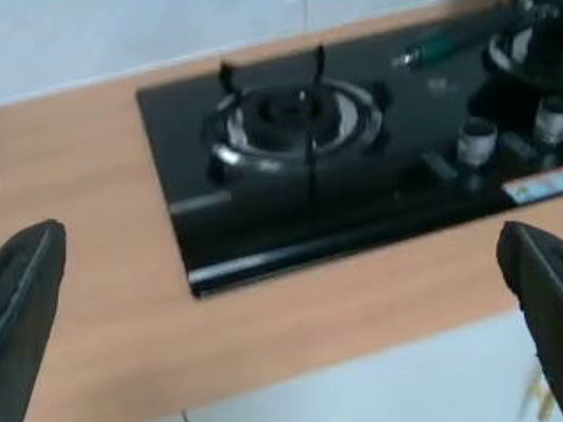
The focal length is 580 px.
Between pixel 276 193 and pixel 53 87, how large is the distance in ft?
1.570

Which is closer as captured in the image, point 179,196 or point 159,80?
point 179,196

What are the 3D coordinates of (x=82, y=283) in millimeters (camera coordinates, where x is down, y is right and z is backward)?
(70, -193, -542)

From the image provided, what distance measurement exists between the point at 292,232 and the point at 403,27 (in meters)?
0.469

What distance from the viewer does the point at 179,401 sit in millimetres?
449

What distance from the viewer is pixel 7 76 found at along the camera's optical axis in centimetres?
86.3

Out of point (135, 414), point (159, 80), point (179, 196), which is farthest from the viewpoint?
point (159, 80)

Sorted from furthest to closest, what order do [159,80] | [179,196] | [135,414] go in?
[159,80], [179,196], [135,414]

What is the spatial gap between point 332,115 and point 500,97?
20.5 centimetres

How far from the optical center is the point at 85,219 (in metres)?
0.613

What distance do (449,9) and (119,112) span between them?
1.915ft

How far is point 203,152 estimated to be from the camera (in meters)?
0.686

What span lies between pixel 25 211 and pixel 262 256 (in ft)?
0.919

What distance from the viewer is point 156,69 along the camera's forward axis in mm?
877

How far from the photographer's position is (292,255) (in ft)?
1.843

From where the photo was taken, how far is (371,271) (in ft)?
1.783

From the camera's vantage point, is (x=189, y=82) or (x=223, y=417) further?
(x=189, y=82)

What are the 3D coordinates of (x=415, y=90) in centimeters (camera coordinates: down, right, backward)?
(-15.1, 16.9, -75.6)

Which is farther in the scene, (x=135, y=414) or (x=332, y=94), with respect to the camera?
(x=332, y=94)

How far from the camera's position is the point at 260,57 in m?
0.924

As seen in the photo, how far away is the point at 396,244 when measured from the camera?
1.856ft

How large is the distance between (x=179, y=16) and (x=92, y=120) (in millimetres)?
251

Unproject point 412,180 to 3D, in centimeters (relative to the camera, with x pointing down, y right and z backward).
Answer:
(-3.1, 13.8, -63.1)
